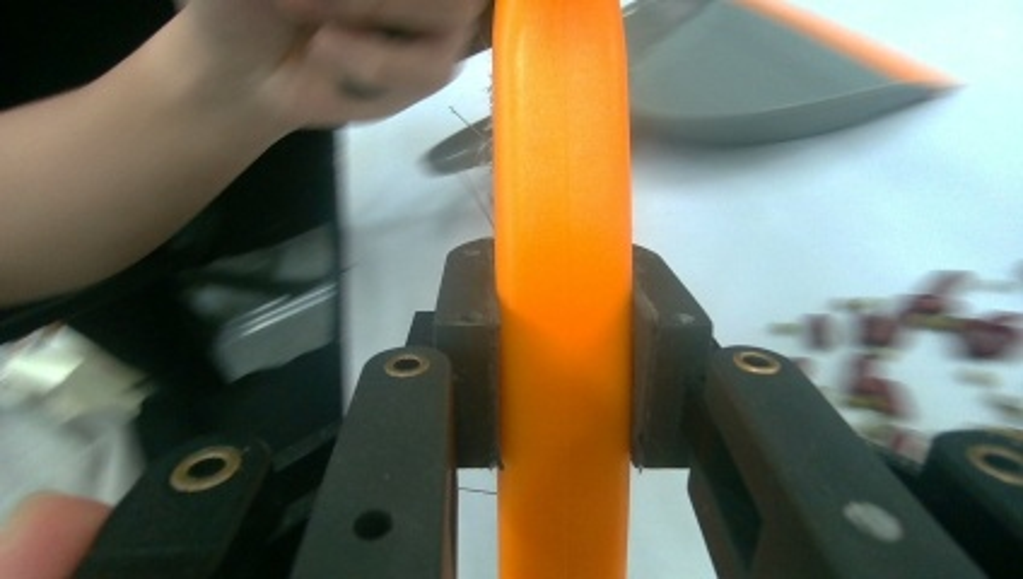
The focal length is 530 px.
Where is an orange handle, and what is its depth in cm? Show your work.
Pixel: (560, 155)
Edge pixels: (495, 289), (630, 289)
Apparent size = 630 − 495 = 135 px
Physical size ≈ 2.1 cm
Depth = focal length × physical size / apparent size = 530 × 2.1 / 135 = 8.2 cm
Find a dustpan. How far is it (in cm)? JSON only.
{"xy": [773, 73], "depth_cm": 30.3}
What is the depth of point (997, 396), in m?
0.165
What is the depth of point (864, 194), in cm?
23.1
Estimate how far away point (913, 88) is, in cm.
24.3
